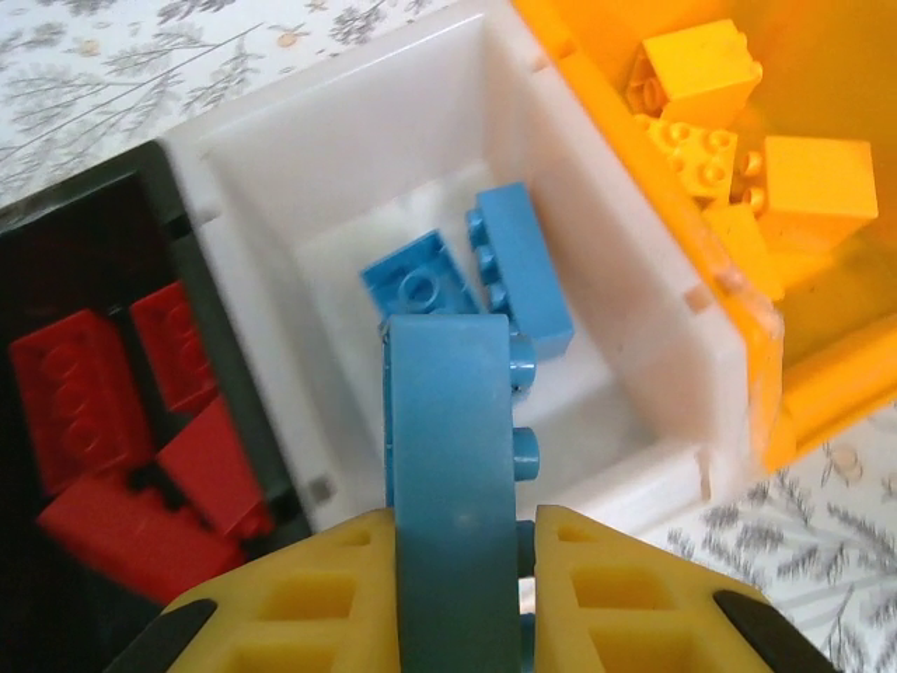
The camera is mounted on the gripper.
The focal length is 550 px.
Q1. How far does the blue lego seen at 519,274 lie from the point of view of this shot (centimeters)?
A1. 19.7 cm

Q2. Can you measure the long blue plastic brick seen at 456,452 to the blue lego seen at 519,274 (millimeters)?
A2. 123 mm

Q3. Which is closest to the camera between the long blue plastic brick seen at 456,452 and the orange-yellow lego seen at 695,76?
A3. The long blue plastic brick

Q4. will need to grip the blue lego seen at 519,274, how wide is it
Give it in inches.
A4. 1.0 in

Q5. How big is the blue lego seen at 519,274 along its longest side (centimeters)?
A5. 6.7 cm

